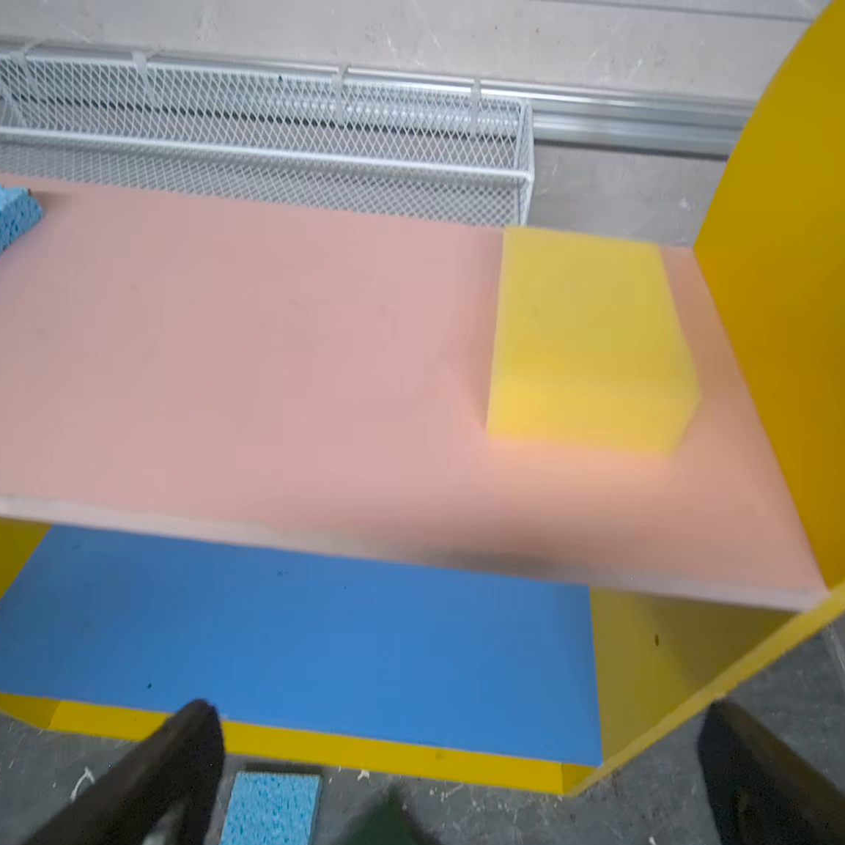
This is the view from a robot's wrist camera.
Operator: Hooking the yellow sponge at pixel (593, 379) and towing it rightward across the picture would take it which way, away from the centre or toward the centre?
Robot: Away from the centre
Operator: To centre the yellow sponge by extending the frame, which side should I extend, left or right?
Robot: Right
